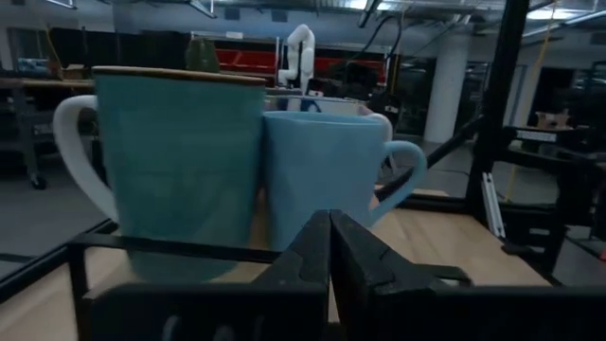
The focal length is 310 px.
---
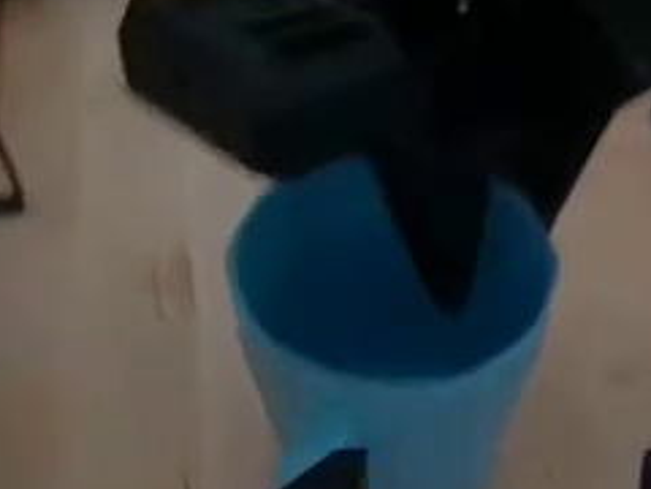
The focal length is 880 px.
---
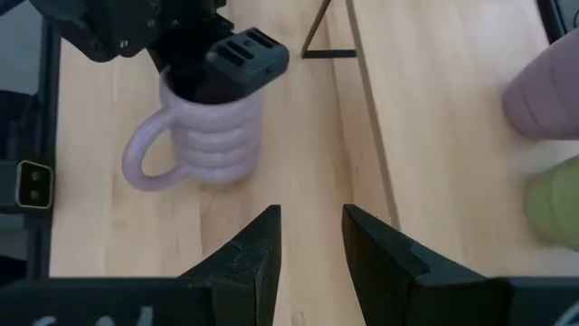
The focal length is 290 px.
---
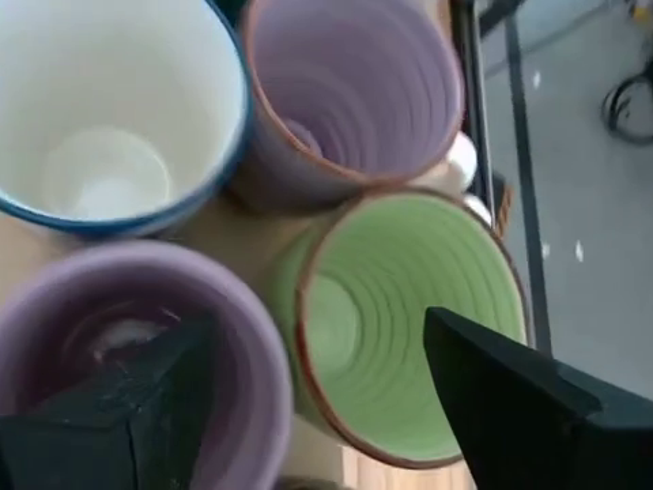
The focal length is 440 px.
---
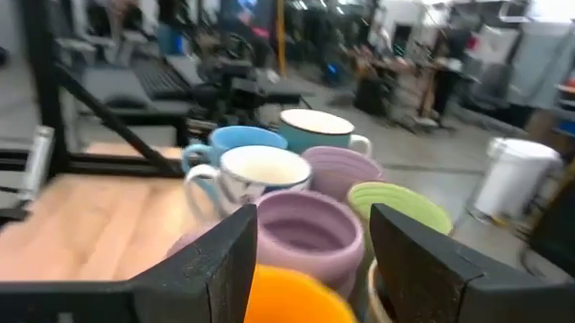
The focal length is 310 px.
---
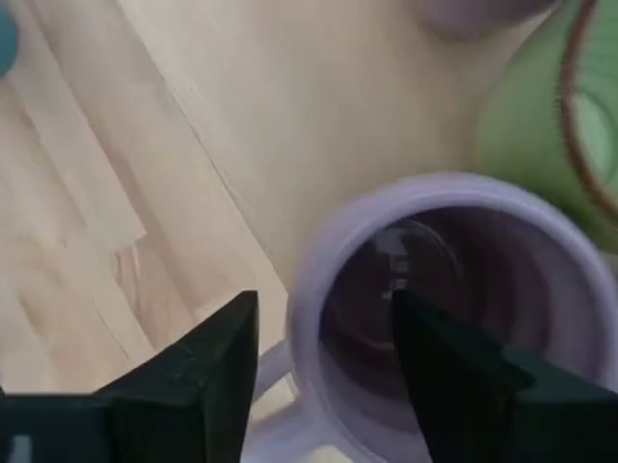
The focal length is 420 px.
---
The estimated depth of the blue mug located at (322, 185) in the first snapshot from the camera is 19cm.
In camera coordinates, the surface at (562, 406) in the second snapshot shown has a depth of 31cm.
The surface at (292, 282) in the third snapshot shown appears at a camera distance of 34cm.
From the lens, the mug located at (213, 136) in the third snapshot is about 24cm away.
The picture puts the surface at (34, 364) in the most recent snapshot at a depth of 37cm.
